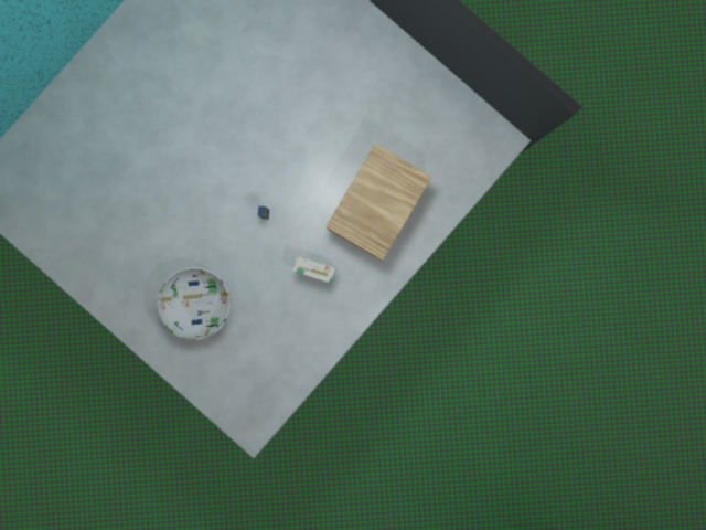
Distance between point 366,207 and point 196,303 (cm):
44.5
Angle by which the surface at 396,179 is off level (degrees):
0
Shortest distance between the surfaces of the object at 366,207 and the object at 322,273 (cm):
6.5
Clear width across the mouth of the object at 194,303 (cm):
15.2
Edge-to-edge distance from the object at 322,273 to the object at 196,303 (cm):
14.6
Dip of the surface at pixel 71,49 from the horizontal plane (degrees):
89
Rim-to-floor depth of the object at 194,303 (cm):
4.7
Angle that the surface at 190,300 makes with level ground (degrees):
0
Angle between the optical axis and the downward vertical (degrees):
1
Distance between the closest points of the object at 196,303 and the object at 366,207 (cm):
25.3
